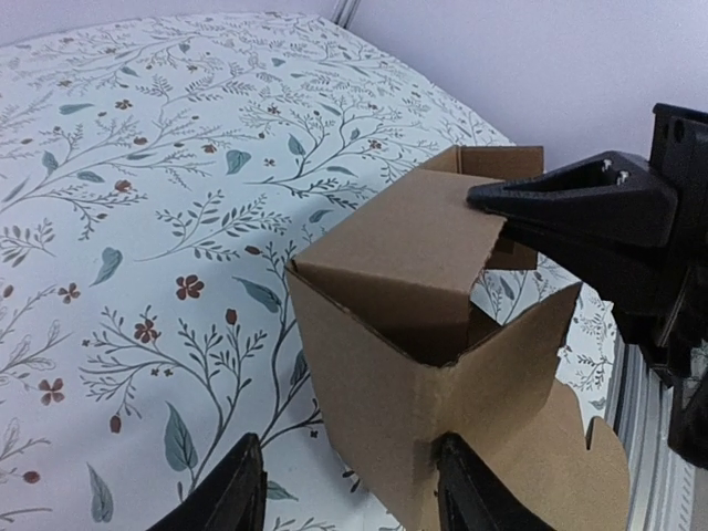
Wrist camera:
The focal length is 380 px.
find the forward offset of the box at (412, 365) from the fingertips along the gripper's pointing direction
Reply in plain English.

The axial distance from the jaws to the box at (412, 365) is 0.5 centimetres.

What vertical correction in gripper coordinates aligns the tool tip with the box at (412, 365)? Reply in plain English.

In the gripper's frame, the vertical correction needed to align with the box at (412, 365) is 2.8 centimetres up.

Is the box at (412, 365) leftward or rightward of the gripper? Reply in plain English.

To line up with the box at (412, 365), the gripper must shift right.

